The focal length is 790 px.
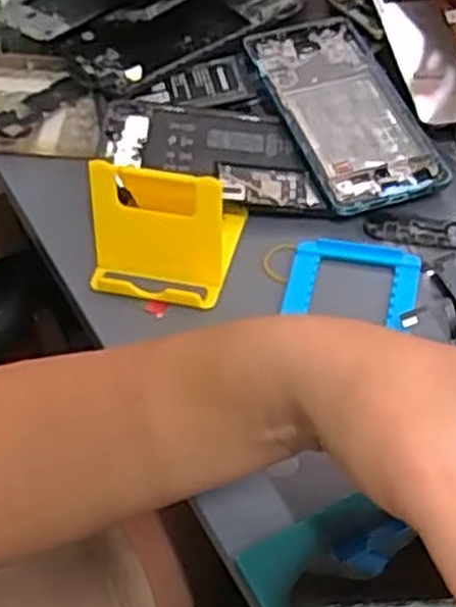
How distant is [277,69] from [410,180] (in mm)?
123

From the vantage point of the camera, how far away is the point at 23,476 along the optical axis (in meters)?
0.34

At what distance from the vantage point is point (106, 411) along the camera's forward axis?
1.070ft

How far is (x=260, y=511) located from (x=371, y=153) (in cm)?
23.8

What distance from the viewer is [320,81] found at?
1.739 feet

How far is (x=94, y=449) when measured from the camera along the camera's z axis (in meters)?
0.33

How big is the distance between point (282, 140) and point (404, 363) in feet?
0.89

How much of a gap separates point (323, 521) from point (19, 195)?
296 mm

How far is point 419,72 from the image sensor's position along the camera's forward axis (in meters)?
0.52

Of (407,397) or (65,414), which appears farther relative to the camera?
(65,414)

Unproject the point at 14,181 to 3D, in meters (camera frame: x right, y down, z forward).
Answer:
(-0.127, -0.071, 0.526)

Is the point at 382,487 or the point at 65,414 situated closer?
the point at 382,487

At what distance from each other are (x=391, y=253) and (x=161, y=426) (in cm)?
19.2

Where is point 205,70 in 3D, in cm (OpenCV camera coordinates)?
(-1.1, -14.5, 53.9)

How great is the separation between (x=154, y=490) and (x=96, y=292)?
0.16m

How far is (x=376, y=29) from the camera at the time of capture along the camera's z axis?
21.86 inches

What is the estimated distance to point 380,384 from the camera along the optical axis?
0.831ft

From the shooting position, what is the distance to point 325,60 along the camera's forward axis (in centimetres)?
54.1

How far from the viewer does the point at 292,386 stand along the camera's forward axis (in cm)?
27.2

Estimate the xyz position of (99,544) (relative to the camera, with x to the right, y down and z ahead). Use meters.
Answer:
(-0.092, 0.174, 0.565)
